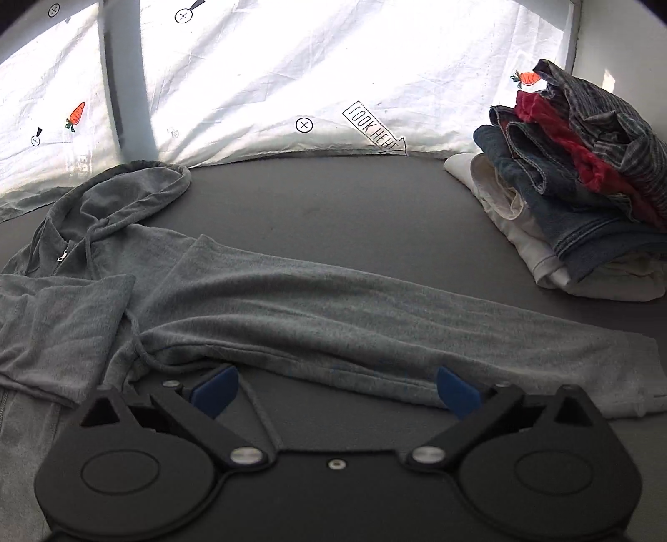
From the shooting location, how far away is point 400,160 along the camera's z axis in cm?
46.0

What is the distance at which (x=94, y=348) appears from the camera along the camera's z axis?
0.616 ft

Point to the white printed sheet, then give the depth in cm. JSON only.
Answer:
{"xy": [292, 75], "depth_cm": 40.8}

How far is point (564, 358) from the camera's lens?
194mm

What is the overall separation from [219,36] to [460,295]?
488 mm

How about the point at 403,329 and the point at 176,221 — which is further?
the point at 176,221

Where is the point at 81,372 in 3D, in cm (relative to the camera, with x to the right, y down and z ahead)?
(-20.4, 6.6, 17.5)

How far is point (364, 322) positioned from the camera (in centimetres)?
23.9

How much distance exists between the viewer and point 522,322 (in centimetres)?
22.4

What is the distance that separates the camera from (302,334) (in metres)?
0.214

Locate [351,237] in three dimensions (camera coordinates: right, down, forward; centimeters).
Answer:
(1.2, -5.3, 32.0)

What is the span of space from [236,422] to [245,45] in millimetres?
494

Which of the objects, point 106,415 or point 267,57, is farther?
point 267,57

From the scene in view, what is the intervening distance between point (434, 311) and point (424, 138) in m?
0.414

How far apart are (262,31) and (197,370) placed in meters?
0.468

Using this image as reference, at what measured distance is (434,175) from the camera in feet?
1.374

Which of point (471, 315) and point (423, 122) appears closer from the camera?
point (471, 315)

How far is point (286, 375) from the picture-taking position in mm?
210
